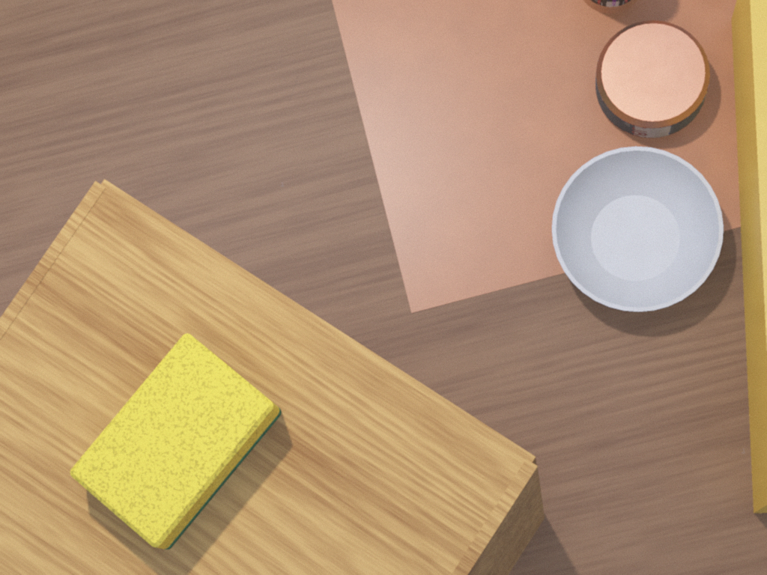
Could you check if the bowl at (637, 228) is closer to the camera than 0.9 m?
No.
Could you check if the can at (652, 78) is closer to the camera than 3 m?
Yes.
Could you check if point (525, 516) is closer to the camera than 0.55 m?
No.
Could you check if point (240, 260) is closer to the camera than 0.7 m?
No.
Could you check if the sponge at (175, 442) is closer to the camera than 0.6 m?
No.
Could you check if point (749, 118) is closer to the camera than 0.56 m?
No.
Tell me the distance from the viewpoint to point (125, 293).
0.898 m.
